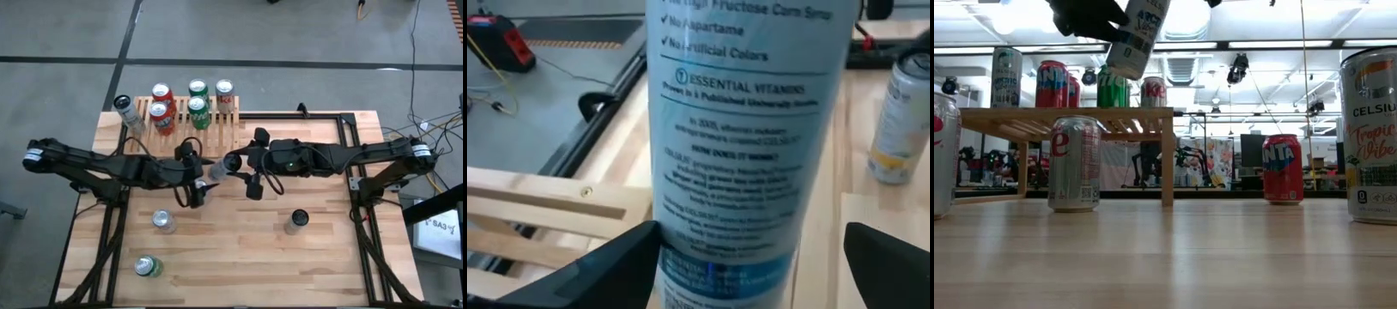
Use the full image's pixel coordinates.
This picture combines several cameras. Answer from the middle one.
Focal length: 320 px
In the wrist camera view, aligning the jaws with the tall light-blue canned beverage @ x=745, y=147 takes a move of 0.5 centimeters left and 3.6 centimeters up.
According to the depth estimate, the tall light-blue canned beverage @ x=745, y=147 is 7.9 centimeters from the camera.
